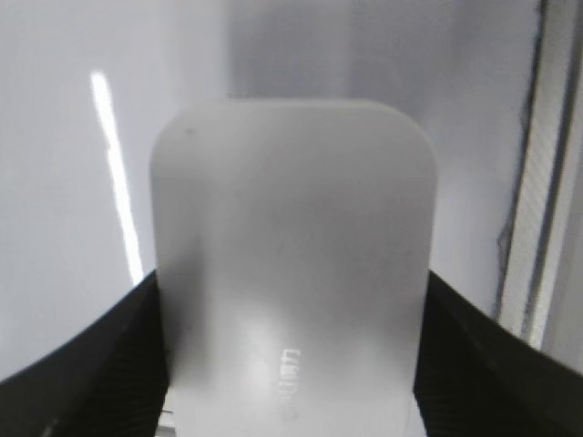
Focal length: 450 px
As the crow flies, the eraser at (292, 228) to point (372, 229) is 1.7 cm.
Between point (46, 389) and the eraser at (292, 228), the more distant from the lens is the eraser at (292, 228).
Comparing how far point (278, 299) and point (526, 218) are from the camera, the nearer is point (278, 299).
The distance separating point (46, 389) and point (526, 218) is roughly 16.4 cm.
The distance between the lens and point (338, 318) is 10.0 cm.
